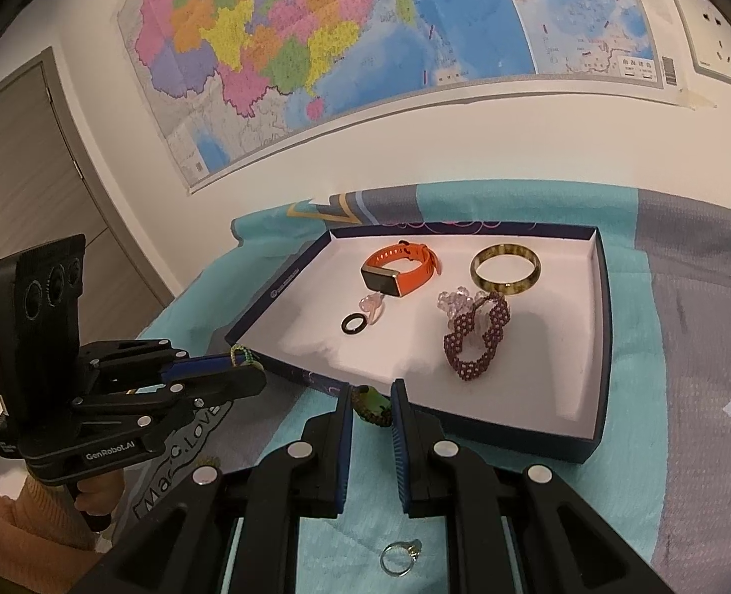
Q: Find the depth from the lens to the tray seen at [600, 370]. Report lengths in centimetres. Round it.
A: approx. 13 centimetres
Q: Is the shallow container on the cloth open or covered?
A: The container is open, with its interior fully exposed.
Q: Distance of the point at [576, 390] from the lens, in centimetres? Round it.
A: approx. 14 centimetres
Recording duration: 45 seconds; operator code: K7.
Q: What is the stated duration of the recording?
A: 45 seconds.
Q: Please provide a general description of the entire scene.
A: A shallow, dark-edged box with a pale interior rests on a teal and grey cloth and holds several wearable accessories. Black gripper jaws occupy the foreground, and another black gripper device held by a hand is visible on the left. A colourful map is mounted on the wall behind.
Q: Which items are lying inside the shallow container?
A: The container holds an orange-strapped wristband with a dark screen, a mottled green-brown bangle, a dark reddish beaded loop, some clear pinkish beads, a small black ring and a small pale pink item.
